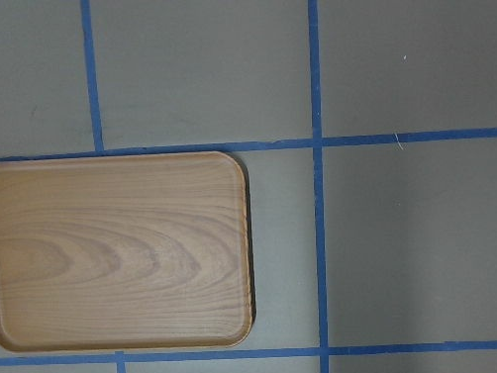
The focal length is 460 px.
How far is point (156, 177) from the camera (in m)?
0.52
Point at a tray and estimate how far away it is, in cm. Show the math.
Position in the image: (117, 251)
Endpoints: (108, 158), (117, 347)
Span in the image = sqrt((117 - 108)**2 + (347 - 158)**2) = 189 px
Real span ~ 22.2 cm
Depth = focal length * real span / span in the image = 460 * 22.2 / 189 = 54.0 cm
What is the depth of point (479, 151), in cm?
50.0
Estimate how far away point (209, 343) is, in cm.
53.9
